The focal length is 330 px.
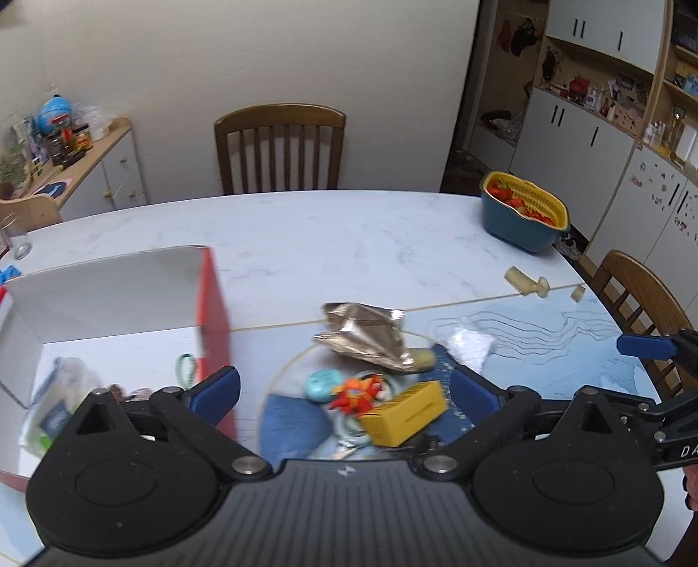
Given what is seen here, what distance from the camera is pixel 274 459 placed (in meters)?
0.25

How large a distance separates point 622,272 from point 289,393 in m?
0.74

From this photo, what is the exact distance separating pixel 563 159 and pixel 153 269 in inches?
96.18

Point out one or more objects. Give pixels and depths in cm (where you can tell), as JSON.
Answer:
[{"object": "green-corded charm", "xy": [187, 364], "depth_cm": 30.7}, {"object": "cluttered sideboard", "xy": [65, 148]}, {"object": "yellow liner", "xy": [523, 213]}, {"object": "yellow block", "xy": [403, 412], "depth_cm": 24.9}, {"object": "crumpled foil bag", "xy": [362, 333], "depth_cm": 30.6}, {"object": "wooden chair", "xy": [279, 148], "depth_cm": 110.0}]

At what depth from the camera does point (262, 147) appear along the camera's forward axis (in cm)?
107.1

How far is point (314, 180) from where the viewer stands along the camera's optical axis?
46.85 inches

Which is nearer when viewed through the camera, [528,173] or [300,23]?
[300,23]

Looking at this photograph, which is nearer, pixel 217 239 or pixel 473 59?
pixel 217 239

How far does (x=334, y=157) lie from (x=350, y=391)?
1012 mm

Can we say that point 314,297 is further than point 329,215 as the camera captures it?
No

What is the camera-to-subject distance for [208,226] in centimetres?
48.2

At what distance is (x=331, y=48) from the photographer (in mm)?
901

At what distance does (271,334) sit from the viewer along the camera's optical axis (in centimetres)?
35.1

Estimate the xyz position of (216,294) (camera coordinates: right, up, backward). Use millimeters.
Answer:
(-119, -4, -284)

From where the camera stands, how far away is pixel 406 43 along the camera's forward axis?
929mm

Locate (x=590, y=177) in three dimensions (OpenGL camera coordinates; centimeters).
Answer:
(159.8, 73.9, -159.1)

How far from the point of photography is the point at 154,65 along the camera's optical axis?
0.76 m

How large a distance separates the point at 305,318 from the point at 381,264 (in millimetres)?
144
